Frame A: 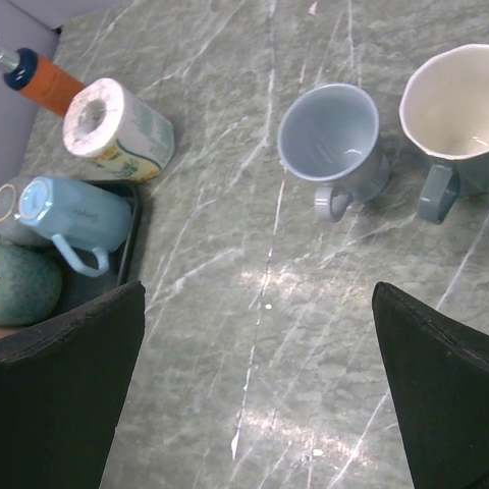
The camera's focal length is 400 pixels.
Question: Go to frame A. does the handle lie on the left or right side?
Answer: right

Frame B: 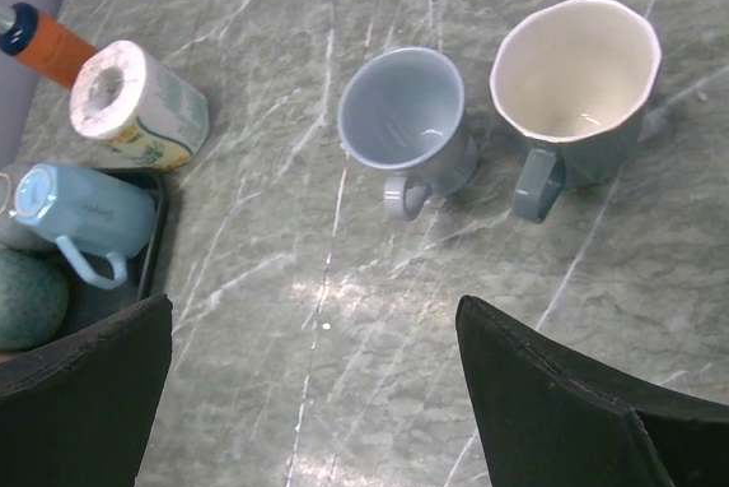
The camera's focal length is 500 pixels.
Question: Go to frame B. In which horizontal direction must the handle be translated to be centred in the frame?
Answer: left

